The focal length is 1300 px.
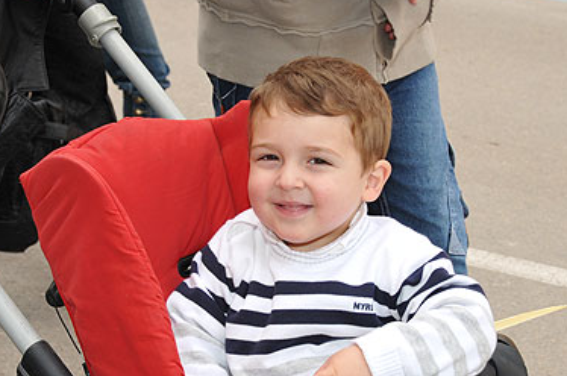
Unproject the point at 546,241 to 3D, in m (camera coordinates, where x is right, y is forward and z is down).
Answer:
(1.04, 5.12, 0.21)

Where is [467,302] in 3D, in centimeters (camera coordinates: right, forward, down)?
(33, 232, 20)

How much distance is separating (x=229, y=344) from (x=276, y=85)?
1.66 ft

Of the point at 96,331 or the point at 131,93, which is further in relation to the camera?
the point at 131,93

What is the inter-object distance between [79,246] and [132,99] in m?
3.06

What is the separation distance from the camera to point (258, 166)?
8.14 feet

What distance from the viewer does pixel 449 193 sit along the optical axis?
10.8 ft

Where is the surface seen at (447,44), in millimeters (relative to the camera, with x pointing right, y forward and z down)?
(1032, 8162, -899)

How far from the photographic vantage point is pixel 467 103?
690cm

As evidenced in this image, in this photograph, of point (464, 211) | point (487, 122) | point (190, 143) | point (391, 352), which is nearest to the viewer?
point (391, 352)

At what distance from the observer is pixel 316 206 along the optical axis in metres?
2.44

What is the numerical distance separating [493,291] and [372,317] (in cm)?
233

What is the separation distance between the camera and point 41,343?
2249 mm

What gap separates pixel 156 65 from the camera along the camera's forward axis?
214 inches

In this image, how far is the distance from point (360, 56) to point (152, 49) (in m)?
2.41

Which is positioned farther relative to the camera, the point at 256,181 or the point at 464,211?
the point at 464,211

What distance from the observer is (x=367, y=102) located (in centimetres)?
246

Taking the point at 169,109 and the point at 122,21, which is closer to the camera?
the point at 169,109

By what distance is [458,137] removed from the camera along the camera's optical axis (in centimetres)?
634

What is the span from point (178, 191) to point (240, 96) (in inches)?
25.6

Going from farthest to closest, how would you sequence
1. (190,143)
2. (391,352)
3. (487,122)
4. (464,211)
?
(487,122), (464,211), (190,143), (391,352)

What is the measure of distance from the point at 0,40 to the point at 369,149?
83 centimetres

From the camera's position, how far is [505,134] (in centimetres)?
641
